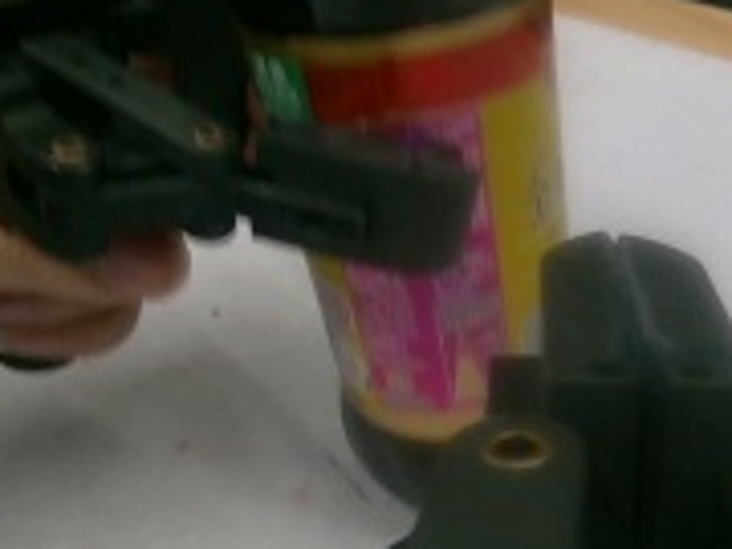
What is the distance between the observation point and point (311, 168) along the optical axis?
6.07 inches

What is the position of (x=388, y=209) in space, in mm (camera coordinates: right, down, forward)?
(5, -11, 154)

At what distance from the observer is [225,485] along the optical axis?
257 mm

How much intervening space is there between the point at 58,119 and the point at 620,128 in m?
0.282

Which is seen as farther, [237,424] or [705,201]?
[705,201]

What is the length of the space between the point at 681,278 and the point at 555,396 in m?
0.026

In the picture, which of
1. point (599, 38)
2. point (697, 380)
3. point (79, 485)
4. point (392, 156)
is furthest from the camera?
point (599, 38)

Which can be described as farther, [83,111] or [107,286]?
[107,286]

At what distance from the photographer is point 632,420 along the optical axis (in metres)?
0.077

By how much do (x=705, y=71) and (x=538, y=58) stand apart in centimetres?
28.6

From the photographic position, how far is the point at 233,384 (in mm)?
291

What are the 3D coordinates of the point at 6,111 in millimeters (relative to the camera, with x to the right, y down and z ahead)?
(-53, -25, 147)

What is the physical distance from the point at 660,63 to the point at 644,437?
0.388 meters

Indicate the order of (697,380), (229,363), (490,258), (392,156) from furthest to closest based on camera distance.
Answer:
1. (229,363)
2. (490,258)
3. (392,156)
4. (697,380)

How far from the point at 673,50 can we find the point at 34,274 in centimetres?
35.3

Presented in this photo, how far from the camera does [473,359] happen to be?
188 millimetres

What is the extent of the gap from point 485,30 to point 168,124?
0.054m

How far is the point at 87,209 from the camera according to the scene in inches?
5.88

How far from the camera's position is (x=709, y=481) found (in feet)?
0.244

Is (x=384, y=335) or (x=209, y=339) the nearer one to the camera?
(x=384, y=335)

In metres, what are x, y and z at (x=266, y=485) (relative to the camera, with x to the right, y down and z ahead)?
(-0.026, 0.058, 0.253)

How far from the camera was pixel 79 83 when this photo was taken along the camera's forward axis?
0.151 metres

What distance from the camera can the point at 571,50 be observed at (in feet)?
1.484
